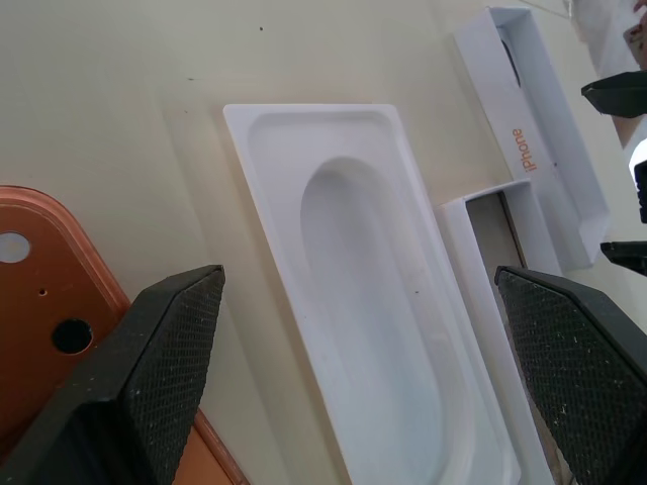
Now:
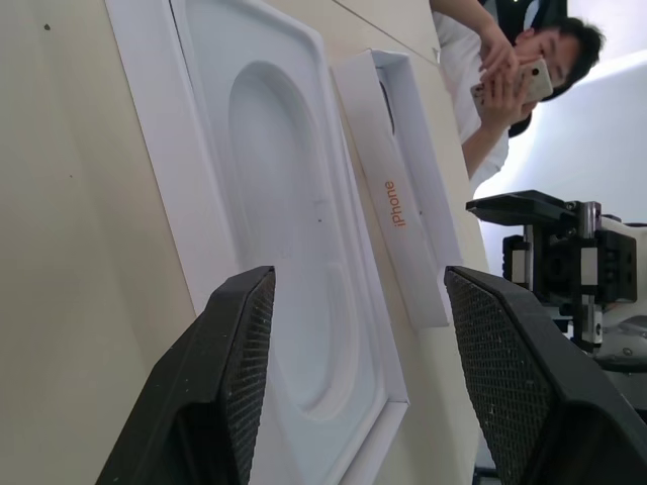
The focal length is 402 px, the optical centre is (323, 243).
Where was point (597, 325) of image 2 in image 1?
out of view
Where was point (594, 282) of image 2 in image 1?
out of view
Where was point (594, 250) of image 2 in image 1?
out of view
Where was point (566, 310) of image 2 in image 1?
out of view
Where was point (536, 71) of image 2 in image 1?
out of view
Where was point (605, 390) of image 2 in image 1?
on the gripper
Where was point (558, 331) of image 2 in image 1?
on the gripper
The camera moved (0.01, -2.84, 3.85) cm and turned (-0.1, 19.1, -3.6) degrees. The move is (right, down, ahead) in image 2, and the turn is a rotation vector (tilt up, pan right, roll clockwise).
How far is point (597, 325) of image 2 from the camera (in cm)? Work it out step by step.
Same point in image 1: out of view, so can't triangulate
Depth by eye ≈ 20.6 cm
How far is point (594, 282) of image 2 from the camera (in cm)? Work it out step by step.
Same point in image 1: out of view, so can't triangulate
Depth by eye ≈ 20.6 cm
